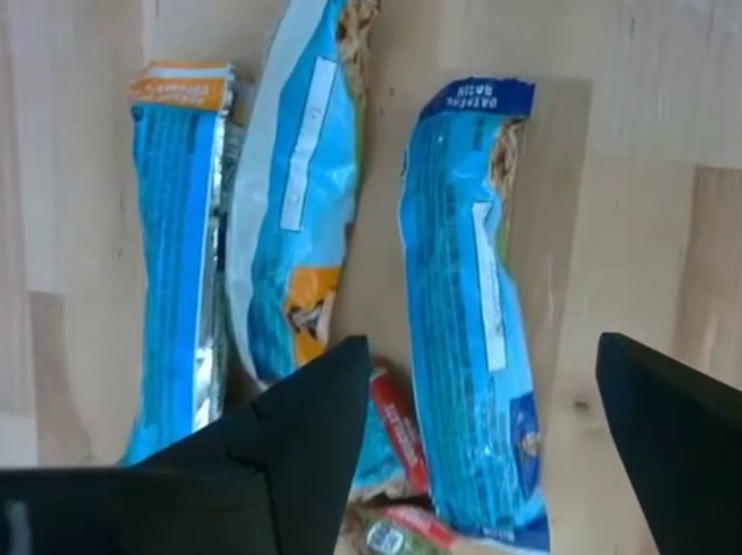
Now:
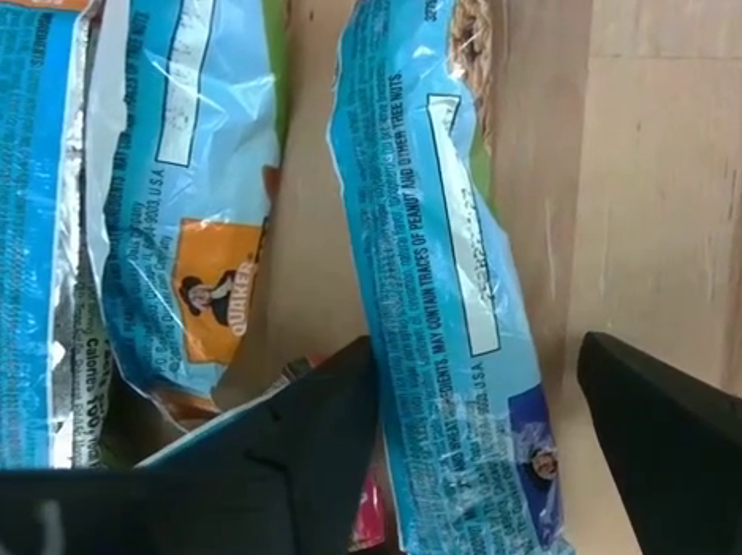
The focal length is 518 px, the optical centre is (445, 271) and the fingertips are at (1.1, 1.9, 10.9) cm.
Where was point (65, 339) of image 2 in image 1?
[206, 348]
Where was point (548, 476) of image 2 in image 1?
[532, 453]
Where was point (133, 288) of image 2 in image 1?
[260, 317]
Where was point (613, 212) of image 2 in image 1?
[595, 268]
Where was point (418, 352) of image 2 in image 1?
[453, 368]
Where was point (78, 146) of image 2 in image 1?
[219, 212]
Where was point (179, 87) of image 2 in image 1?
[295, 176]
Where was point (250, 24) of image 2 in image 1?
[345, 130]
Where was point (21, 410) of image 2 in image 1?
[172, 395]
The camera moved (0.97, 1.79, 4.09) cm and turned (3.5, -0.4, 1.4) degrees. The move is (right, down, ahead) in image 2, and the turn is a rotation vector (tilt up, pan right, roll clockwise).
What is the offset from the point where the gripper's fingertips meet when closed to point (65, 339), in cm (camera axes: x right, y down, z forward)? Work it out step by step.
In image 1: (206, 348)
Lens distortion: small
Corrected for the turn = (206, 348) rotated by (-3.5, 0.4, -1.4) degrees = (210, 386)
Shift in x = 210 − 65 = 145 px
Pixels from centre = 210 − 445 = -235 px
Depth = (focal length × move right − pixels from centre × move ahead) ÷ shift = (518 × 0.97 − (-235) × 4.09) ÷ 145 = (502.46 − (-961.15)) ÷ 145 = 1463.61 ÷ 145 = 10.1 cm
Right of the camera = (x − centre x) × depth ÷ focal length = (65 − 445) × 10.1 ÷ 518 = -7.4 cm
Down from the camera = (y − centre y) × depth ÷ focal length = (339 − 271) × 10.1 ÷ 518 = 1.3 cm
Offset = (right, down, depth) − fingertips = (-7.4, 1.3, 10.1) − (1.1, 1.9, 10.9) = (-8.5, -0.6, -0.8) cm
Would closing now pinch that exact spot? no
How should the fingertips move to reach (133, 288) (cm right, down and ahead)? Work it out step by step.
In image 1: (260, 317)
Lens distortion: small
Corrected for the turn = (260, 317) rotated by (-3.5, 0.4, -1.4) degrees = (264, 353)
Shift in x = 264 − 133 = 131 px
Pixels from centre = 264 − 445 = -181 px
Depth = (focal length × move right − pixels from centre × move ahead) ÷ shift = (518 × 0.97 − (-181) × 4.09) ÷ 131 = (502.46 − (-740.29)) ÷ 131 = 1242.75 ÷ 131 = 9.5 cm
Right of the camera = (x − centre x) × depth ÷ focal length = (133 − 445) × 9.5 ÷ 518 = -5.7 cm
Down from the camera = (y − centre y) × depth ÷ focal length = (288 − 271) × 9.5 ÷ 518 = 0.3 cm
Offset = (right, down, depth) − fingertips = (-5.7, 0.3, 9.5) − (1.1, 1.9, 10.9) = (-6.8, -1.6, -1.4) cm
Would closing now pinch that exact spot? no
